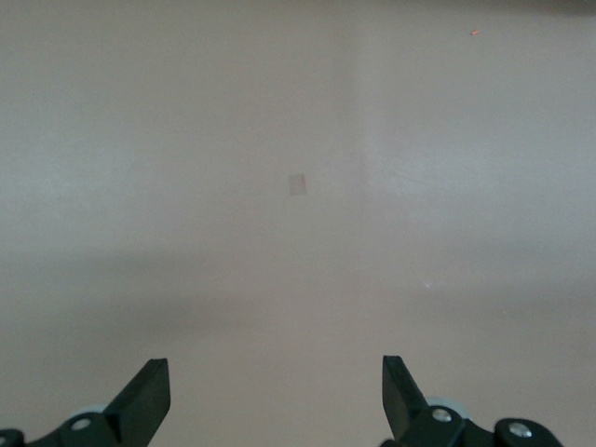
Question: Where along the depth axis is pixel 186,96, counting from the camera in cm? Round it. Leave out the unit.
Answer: 50

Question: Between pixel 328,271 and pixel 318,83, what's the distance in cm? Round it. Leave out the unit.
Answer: 27

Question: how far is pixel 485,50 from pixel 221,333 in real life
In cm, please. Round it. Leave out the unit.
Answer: 57

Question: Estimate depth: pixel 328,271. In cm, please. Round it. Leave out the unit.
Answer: 53

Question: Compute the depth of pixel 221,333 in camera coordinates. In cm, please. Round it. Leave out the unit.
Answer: 52

